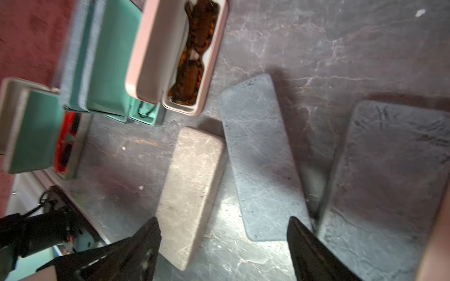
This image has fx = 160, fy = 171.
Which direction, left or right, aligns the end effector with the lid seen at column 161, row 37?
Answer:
Left
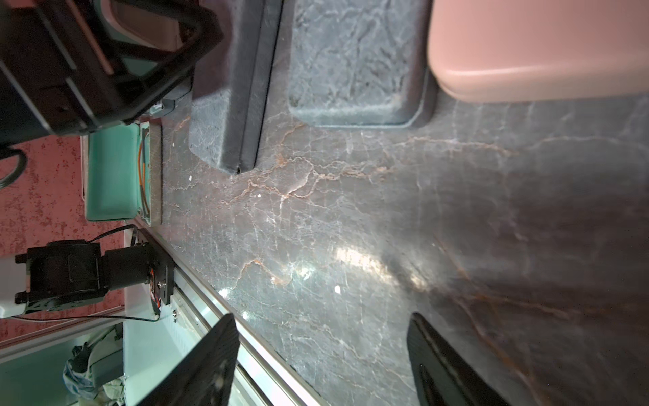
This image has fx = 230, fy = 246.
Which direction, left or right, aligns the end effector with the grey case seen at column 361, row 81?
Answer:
Right
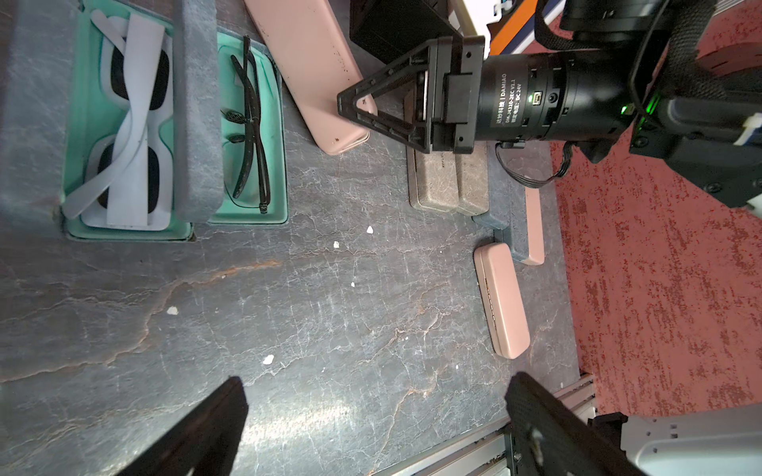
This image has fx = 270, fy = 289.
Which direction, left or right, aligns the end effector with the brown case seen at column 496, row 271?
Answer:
Right
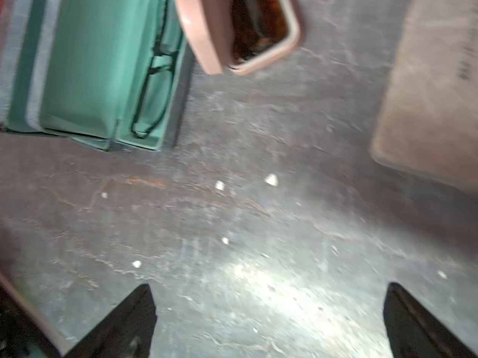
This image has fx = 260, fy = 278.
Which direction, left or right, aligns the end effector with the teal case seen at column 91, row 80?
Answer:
Left
